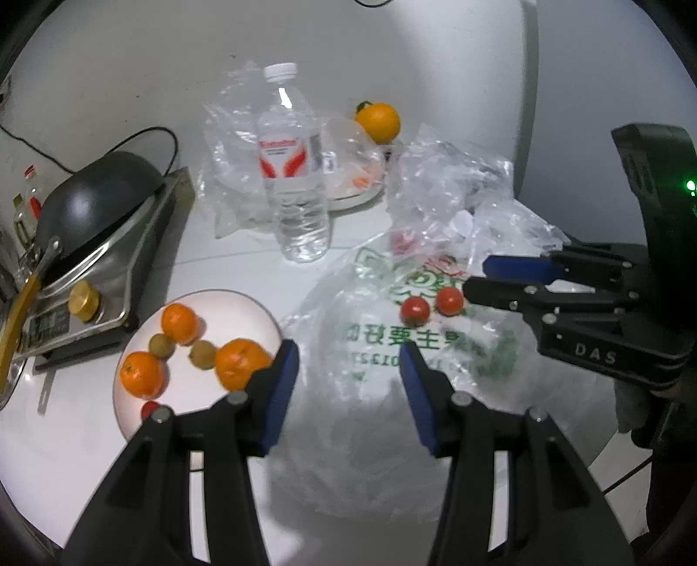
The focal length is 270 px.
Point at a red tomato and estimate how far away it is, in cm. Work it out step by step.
Pixel: (414, 311)
Edge pixels: (400, 311), (430, 311)
Apparent size = 430 - 400 = 30 px
Actual size ~ 2.7 cm
Distance = focal length * actual size / apparent size = 270 * 2.7 / 30 = 24.3 cm
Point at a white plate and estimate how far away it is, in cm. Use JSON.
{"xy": [231, 315], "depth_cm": 23.8}
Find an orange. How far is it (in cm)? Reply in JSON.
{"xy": [240, 356], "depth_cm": 17.4}
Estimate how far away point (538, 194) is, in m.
0.501
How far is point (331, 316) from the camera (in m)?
0.220
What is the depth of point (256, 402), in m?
0.076
